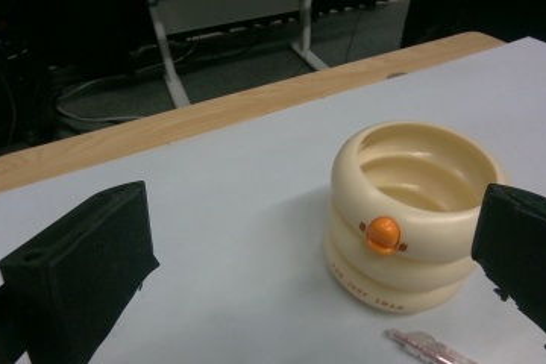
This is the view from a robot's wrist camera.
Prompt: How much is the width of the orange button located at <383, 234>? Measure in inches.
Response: 0.7 in

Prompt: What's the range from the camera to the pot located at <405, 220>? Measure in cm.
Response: 16.4 cm

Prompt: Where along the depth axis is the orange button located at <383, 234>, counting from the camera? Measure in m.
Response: 0.168 m

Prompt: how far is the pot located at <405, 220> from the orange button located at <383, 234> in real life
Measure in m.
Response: 0.013 m

